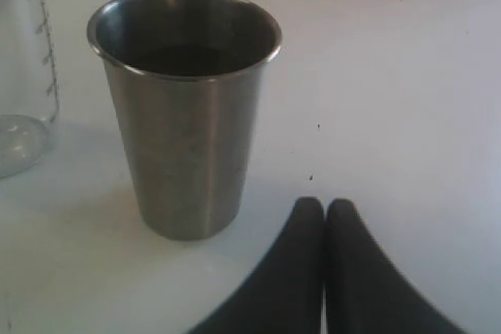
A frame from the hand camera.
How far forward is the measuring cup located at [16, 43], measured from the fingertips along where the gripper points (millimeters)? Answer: 175 mm
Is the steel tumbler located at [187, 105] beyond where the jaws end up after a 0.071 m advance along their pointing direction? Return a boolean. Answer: true
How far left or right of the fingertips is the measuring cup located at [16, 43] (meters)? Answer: left 0.164 m
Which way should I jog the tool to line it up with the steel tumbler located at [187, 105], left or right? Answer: left
